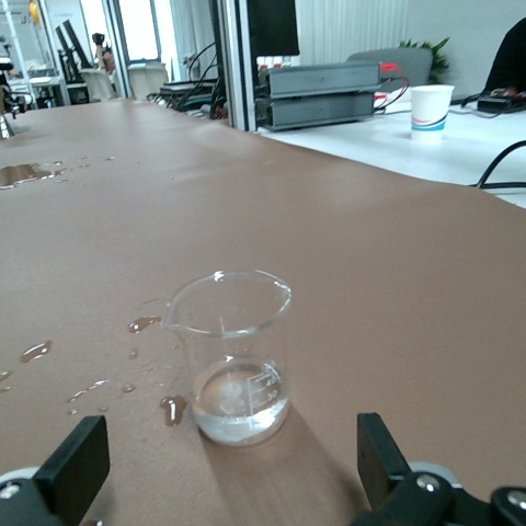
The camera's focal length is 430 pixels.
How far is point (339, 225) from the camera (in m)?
0.39
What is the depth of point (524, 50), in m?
1.13
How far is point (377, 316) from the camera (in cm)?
26.0
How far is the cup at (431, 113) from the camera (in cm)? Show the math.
True span ≈ 5.8 cm
Opposite edges: (411, 113), (447, 113)
Span in the image = 447 - 411 = 36 px
Depth = focal length × true span / span in the image = 430 × 5.8 / 36 = 69.3 cm
